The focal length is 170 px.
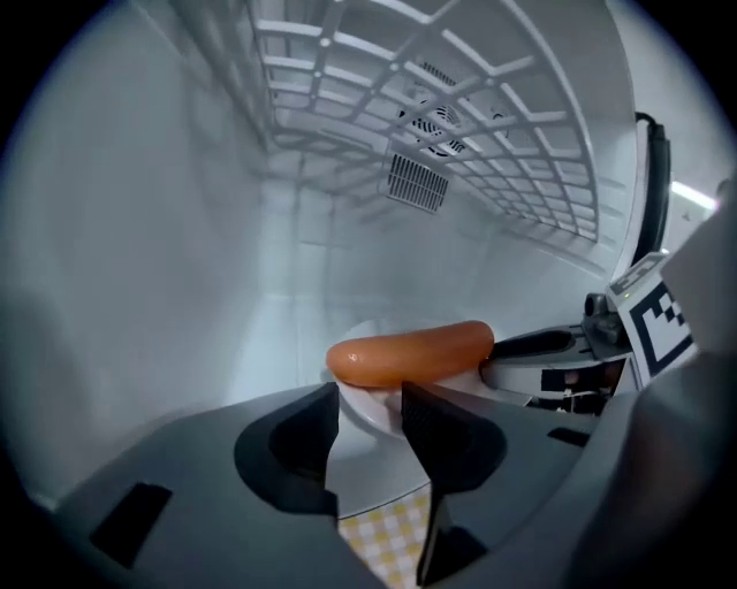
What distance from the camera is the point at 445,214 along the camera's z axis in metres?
0.23

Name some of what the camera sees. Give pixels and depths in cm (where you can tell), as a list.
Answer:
- sausage (408, 351): 11.0 cm
- shelf grid (484, 125)

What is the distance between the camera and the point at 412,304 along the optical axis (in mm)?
277

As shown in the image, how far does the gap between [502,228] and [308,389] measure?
35.5cm

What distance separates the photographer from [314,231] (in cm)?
18.0

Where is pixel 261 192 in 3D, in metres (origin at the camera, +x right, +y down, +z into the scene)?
(-0.101, -0.097, 0.132)

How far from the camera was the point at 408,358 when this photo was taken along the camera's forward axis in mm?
109

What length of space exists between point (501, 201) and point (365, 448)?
0.33 metres

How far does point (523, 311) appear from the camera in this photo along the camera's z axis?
221 mm

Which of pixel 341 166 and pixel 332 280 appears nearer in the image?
pixel 341 166

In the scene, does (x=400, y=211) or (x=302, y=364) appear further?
(x=400, y=211)

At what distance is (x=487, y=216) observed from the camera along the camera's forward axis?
0.827ft

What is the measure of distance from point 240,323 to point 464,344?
187 millimetres

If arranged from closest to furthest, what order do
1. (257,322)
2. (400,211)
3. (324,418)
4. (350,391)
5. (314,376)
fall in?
(324,418), (350,391), (314,376), (257,322), (400,211)

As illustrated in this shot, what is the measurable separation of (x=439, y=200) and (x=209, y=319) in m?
0.27

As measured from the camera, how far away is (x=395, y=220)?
0.679 ft

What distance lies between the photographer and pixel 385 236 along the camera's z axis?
0.695 ft

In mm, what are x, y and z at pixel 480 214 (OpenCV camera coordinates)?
(184, -137, 246)
